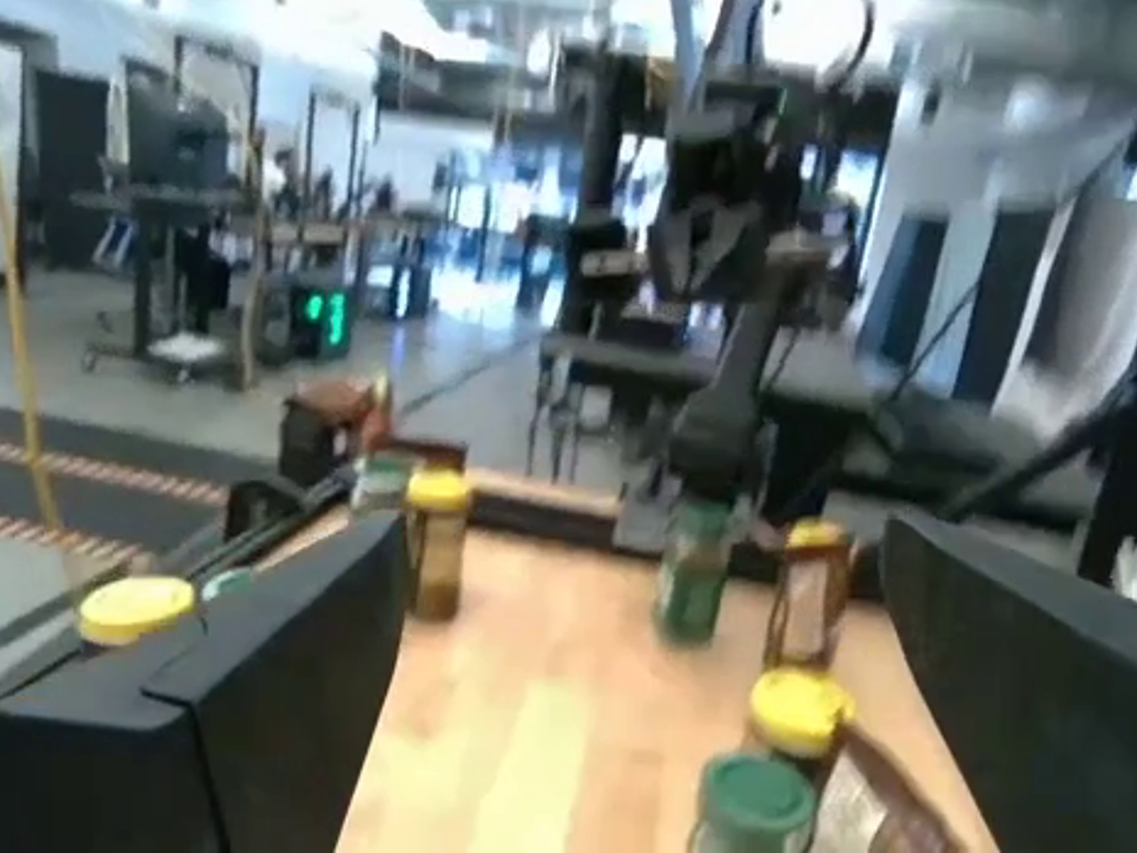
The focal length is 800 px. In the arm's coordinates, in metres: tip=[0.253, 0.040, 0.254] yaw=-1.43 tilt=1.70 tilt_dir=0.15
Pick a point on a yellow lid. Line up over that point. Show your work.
Yellow lid: pixel (131, 606)
Going straight down, the gripper lands: below the picture
Offset right in the picture ≈ -0.199 m
Offset up in the picture ≈ 0.237 m
Picture right, in the arm's axes = (cos(yaw), sin(yaw)) = (cos(-1.43), sin(-1.43)) = (0.140, -0.990)
Picture up, in the arm's axes = (-sin(yaw), cos(yaw)) = (0.990, 0.140)
Move = offset right × picture right + offset up × picture up = -0.199 × (0.140, -0.990) + 0.237 × (0.990, 0.140) = (0.207, 0.230) m
Goal = tip + move = (0.253, 0.040) + (0.207, 0.230) = (0.460, 0.270) m
Length of the move = √(0.207² + 0.230²) = 0.309 m
Lined up before the move (within 0.02 m)? 0.309 ≥ 0.02, so no
